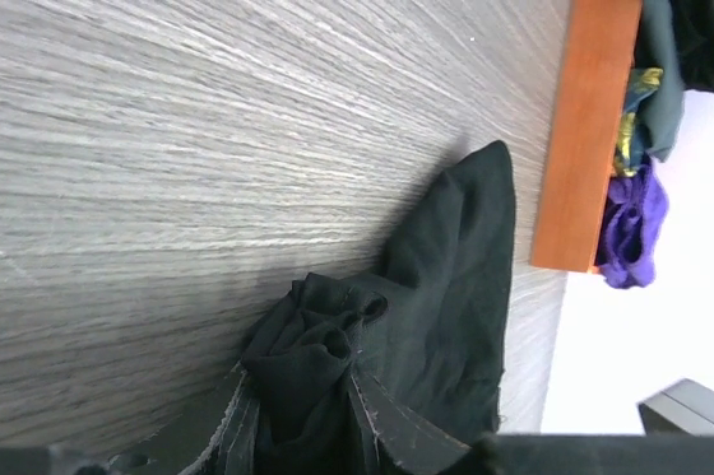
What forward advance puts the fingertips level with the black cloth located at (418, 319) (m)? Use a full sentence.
In the pointing direction, the distance still to close between the jaws and the black cloth located at (418, 319) is 0.055 metres.
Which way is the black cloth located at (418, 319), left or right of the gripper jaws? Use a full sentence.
To grasp the black cloth located at (418, 319), the jaws have to slide right.
